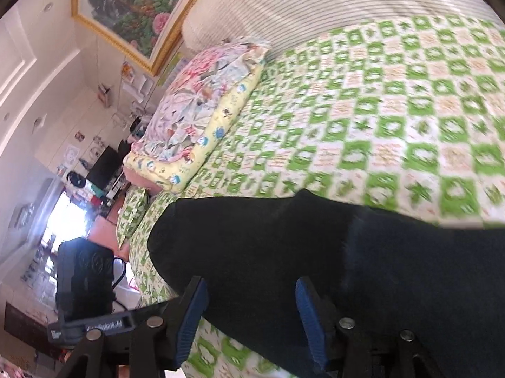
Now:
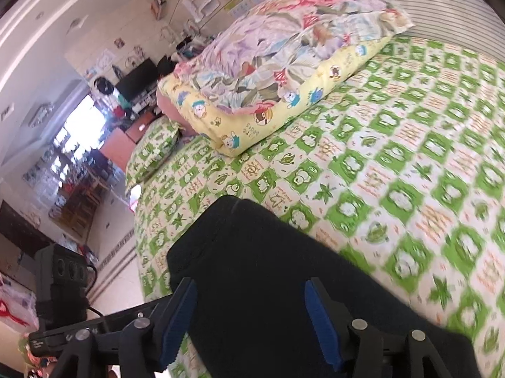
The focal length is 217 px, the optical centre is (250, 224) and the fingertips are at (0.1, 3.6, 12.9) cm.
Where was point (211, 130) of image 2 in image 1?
[161, 176]
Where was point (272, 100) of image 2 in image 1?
[190, 146]
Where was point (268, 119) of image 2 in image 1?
[192, 159]
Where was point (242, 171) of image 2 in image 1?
[186, 194]
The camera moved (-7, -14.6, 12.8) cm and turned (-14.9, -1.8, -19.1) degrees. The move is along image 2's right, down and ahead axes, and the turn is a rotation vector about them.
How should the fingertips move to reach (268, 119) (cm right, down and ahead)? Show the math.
Match in image 1: (192, 159)
Lens distortion: small
Corrected for the turn = (192, 159) rotated by (14.9, 1.8, 19.1) degrees = (230, 75)
Disparity in y = 75 − 119 = -44 px
Pixels from centre = 75 − 224 = -149 px
Depth = (focal length × move down − pixels from centre × move ahead) / disparity = (217 × (-14.6) − (-149) × 12.8) / (-44) = (-3168.2 − (-1907.2)) / (-44) = -1261 / (-44) = 28.7 cm
Right of the camera ≈ 2.6 cm
Down from the camera ≈ -15.3 cm
Offset = (right, down, depth) − fingertips = (2.6, -15.3, 28.7) − (0.1, 3.6, 12.9) = (2.5, -18.9, 15.8) cm
Would closing now pinch that exact spot? no
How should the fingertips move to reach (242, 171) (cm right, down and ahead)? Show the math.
Match in image 1: (186, 194)
Lens distortion: small
Corrected for the turn = (186, 194) rotated by (14.9, 1.8, 19.1) degrees = (212, 114)
Disparity in y = 114 − 171 = -57 px
Pixels from centre = 114 − 224 = -110 px
Depth = (focal length × move down − pixels from centre × move ahead) / disparity = (217 × (-14.6) − (-110) × 12.8) / (-57) = (-3168.2 − (-1408)) / (-57) = -1760.2 / (-57) = 30.9 cm
Right of the camera ≈ -1.1 cm
Down from the camera ≈ -7.8 cm
Offset = (right, down, depth) − fingertips = (-1.1, -7.8, 30.9) − (0.1, 3.6, 12.9) = (-1.2, -11.4, 18.0) cm
Would closing now pinch that exact spot? no
